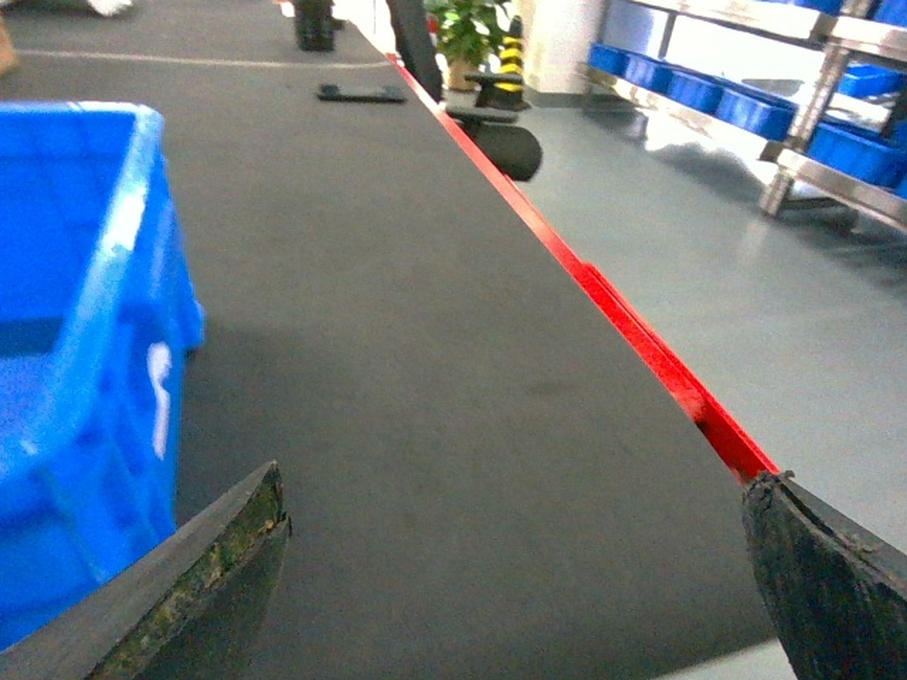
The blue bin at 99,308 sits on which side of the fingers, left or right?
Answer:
left
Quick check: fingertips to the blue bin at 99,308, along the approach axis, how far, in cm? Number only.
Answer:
12.4
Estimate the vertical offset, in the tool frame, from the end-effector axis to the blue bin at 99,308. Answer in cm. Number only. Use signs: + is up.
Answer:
-2.7
